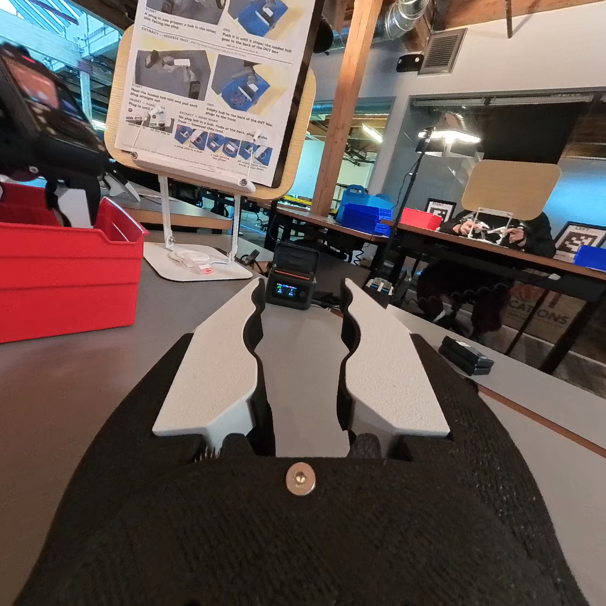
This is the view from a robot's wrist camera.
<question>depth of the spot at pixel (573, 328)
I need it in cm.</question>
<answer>138.5</answer>
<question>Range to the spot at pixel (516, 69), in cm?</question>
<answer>267.4</answer>
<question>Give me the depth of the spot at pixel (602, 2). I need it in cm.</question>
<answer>226.7</answer>
